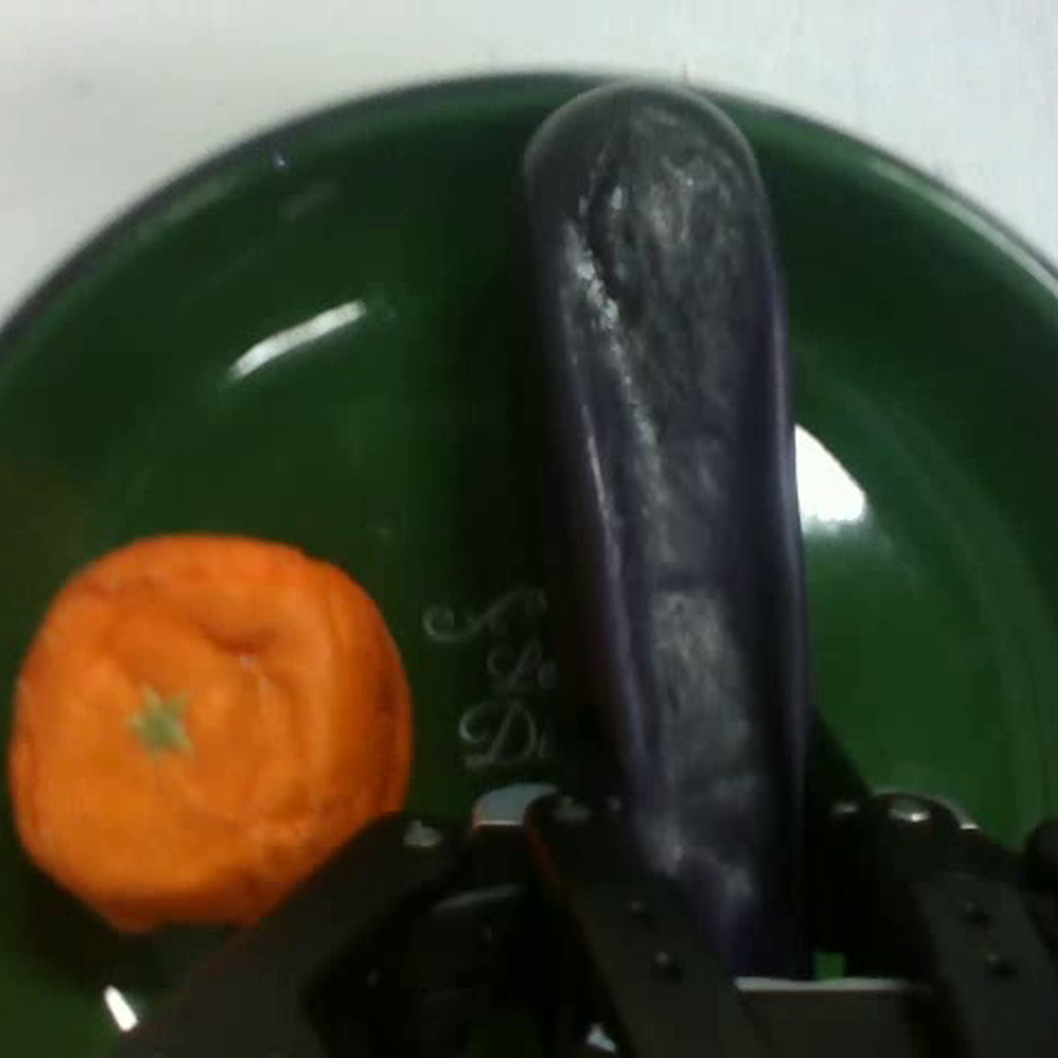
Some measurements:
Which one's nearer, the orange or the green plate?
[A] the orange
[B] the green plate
A
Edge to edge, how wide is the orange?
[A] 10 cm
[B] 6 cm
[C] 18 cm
B
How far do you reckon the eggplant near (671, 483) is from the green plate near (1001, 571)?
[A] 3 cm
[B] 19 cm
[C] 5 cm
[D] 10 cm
D
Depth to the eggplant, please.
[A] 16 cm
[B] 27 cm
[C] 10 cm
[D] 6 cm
A
